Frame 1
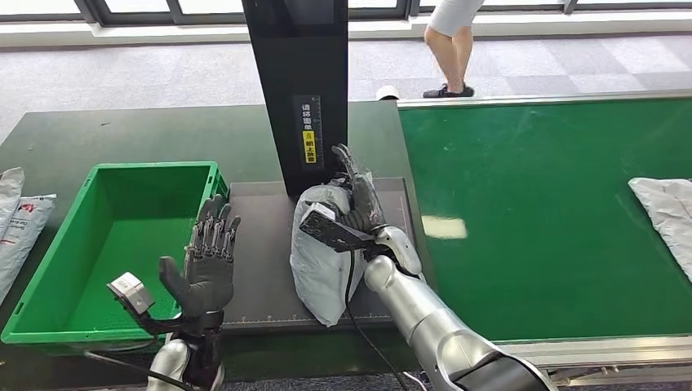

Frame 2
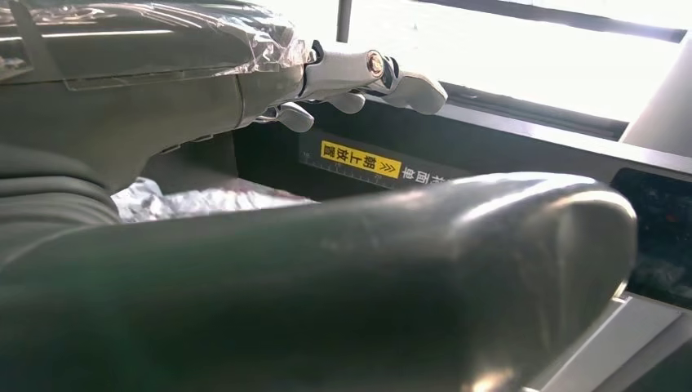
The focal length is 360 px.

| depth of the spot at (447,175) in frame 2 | 38.6 cm |
